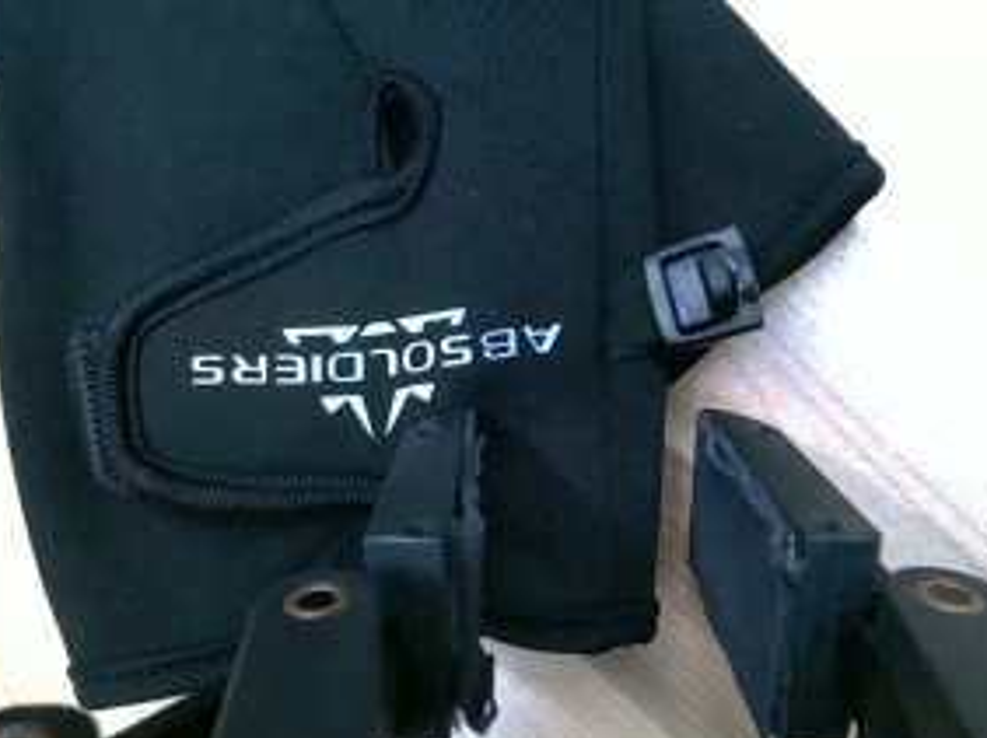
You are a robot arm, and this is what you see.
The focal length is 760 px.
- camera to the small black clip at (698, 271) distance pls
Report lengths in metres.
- About 0.089 m
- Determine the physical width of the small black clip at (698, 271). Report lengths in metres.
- About 0.013 m
